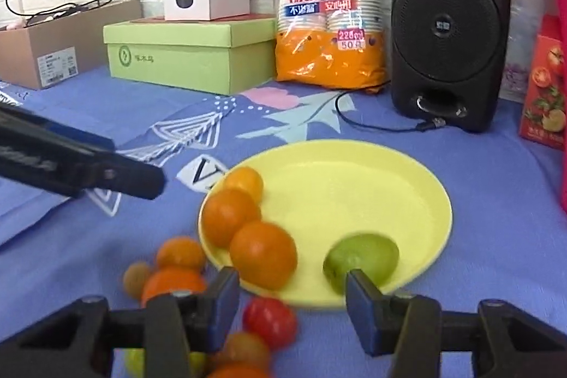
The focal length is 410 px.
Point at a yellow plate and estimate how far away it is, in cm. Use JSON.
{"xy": [327, 190], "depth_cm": 32.8}
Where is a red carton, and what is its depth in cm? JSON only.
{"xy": [545, 119], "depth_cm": 35.1}
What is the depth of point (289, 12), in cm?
48.8
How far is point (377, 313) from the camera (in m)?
0.096
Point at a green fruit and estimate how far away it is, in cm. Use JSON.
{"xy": [369, 252], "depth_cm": 22.7}
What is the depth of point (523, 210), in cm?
28.4
